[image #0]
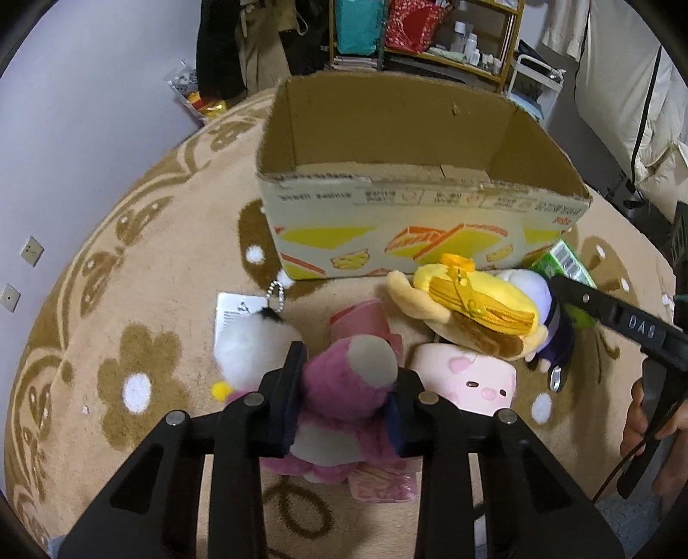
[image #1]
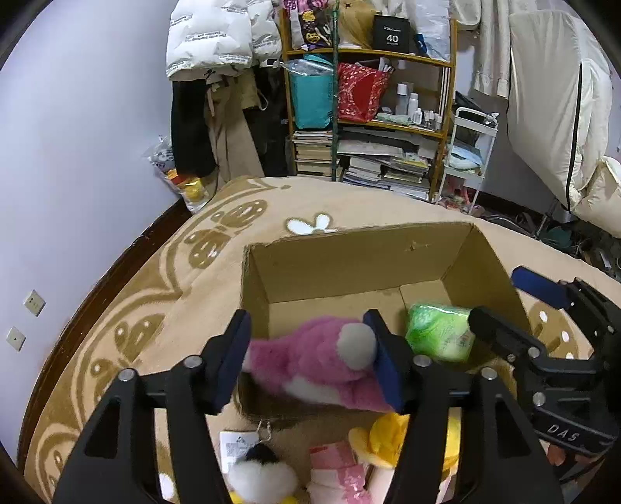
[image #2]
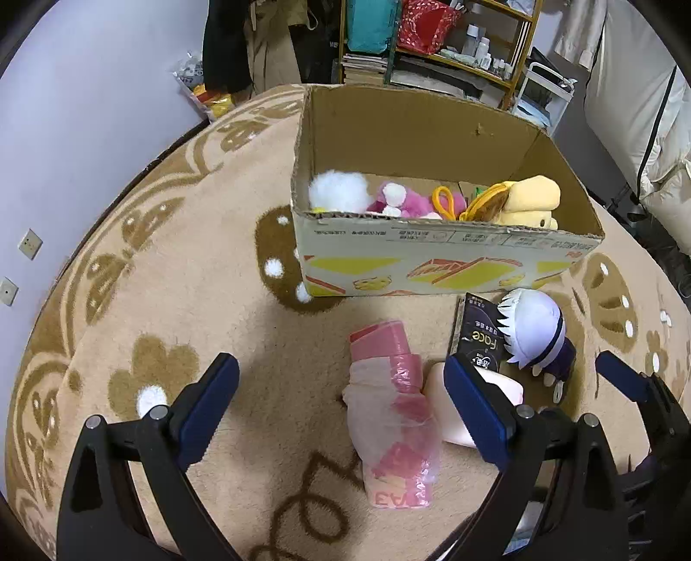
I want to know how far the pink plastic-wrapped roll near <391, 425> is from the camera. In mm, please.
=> 149
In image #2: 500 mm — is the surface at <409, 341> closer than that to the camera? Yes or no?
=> Yes
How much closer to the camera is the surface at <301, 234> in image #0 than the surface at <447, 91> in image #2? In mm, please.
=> 642
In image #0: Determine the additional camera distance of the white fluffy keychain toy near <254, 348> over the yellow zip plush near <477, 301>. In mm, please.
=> 32
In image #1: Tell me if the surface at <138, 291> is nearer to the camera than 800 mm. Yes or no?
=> Yes
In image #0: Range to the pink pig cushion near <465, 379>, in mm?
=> 133
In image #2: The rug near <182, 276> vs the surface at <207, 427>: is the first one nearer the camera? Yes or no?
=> No
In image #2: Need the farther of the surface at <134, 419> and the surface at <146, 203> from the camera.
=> surface at <146, 203>
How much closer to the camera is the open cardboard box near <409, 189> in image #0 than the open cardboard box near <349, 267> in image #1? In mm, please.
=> 125
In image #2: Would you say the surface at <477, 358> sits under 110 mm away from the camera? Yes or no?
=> No
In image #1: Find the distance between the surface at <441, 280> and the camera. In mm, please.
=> 294
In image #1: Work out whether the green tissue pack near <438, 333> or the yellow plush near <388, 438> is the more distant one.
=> green tissue pack
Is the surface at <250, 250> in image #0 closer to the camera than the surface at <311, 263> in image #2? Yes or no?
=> No
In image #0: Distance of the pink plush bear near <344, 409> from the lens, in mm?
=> 80
